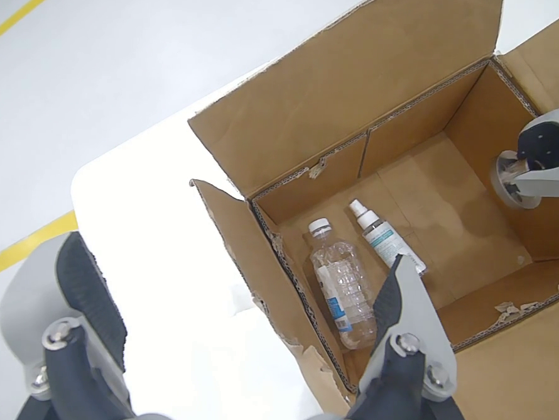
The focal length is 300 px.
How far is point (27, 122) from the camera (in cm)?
153.6
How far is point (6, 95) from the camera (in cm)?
161.6
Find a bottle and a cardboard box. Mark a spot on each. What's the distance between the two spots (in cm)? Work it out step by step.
Bottle: pixel (337, 266), depth ≈ 41.6 cm
Cardboard box: pixel (396, 109), depth ≈ 32.1 cm
Offset in the image plane ≈ 18.2 cm
Depth offset = 41.6 - 32.1 = 9.5 cm
Distance = √(offset in the image plane² + depth offset²) = √(18.2² + 9.5²) = 20.5 cm
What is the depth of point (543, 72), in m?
0.278
